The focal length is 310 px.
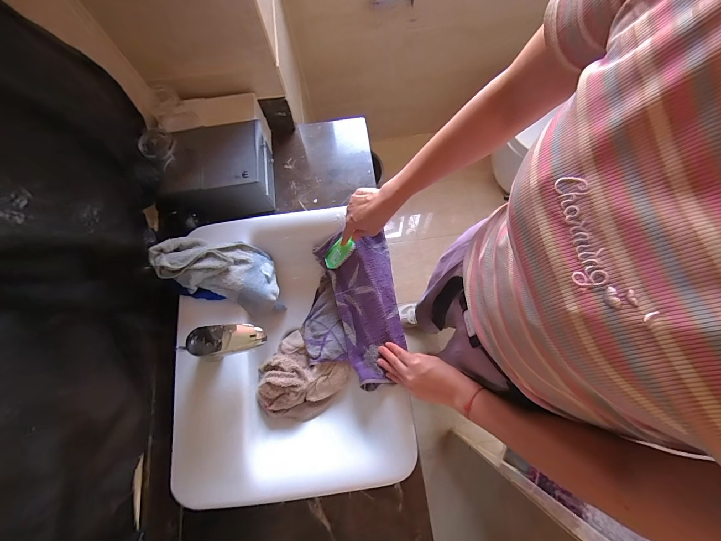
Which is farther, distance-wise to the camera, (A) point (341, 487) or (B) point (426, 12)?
(B) point (426, 12)

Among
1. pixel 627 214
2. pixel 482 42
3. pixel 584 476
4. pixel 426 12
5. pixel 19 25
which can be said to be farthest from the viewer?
pixel 482 42

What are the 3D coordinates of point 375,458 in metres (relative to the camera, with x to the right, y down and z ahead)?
(0.026, 0.322, 0.528)

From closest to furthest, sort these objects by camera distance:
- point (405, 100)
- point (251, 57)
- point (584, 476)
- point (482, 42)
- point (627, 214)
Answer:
point (627, 214) < point (584, 476) < point (251, 57) < point (482, 42) < point (405, 100)

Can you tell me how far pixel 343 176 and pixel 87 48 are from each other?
557mm

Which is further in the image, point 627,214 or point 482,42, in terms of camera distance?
point 482,42

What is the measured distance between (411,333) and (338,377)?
28.15 inches

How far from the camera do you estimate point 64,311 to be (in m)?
0.393

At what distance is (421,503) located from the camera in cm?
59.6

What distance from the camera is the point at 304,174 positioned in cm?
81.2

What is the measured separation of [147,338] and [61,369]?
19.6 cm

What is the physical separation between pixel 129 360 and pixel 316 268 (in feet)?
1.288

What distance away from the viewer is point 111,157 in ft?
1.684

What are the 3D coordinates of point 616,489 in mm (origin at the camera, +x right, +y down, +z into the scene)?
(237, 204, 286)

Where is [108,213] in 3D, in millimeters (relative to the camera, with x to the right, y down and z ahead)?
(-387, -88, 473)

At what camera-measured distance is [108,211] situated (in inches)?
18.66

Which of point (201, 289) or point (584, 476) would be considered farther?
point (201, 289)

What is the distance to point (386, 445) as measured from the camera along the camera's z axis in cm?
53.2

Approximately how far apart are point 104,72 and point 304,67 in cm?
76.8

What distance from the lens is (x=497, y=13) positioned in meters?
1.017

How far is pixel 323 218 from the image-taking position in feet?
2.217

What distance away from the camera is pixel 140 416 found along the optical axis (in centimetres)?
52.4

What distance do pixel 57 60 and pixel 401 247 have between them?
3.843 ft
